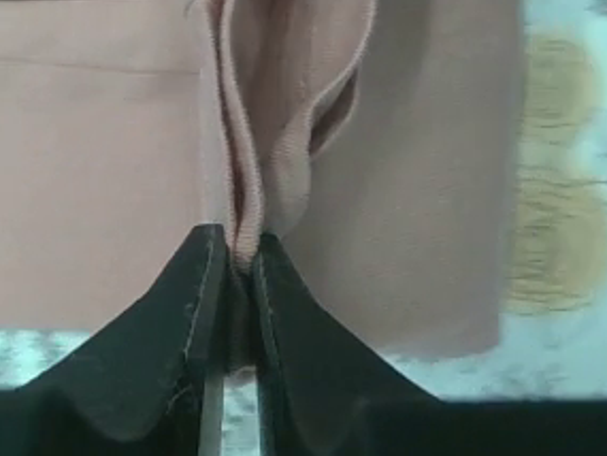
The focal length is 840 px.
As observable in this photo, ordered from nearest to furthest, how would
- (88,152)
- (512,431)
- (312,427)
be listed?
(512,431), (312,427), (88,152)

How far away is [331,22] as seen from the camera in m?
0.16

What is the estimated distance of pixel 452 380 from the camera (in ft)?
0.78

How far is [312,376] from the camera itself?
0.279 ft

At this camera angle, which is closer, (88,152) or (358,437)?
(358,437)

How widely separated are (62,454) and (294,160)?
0.373ft

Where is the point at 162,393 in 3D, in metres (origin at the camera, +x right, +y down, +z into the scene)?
(-0.013, 0.015, 0.080)

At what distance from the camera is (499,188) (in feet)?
0.71

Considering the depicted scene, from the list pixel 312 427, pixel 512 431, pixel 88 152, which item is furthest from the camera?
pixel 88 152

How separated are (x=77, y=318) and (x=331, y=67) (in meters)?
0.13

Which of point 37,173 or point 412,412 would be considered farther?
point 37,173

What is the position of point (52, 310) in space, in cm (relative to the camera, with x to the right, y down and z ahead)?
(-7.6, 2.4, 25.0)

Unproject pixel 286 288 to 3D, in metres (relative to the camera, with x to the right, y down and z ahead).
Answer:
(-0.002, 0.008, 0.114)

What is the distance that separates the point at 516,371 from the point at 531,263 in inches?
1.18

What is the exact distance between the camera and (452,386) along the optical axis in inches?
9.37

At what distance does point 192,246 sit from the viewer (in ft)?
0.44

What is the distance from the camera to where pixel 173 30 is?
228mm

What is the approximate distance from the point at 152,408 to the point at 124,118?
172mm

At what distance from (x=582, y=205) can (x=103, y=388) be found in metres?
0.18

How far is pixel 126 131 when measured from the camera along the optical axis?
0.24 meters

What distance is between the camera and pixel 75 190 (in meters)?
0.24

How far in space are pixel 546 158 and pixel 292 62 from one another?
95 millimetres

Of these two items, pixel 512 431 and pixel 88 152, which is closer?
pixel 512 431
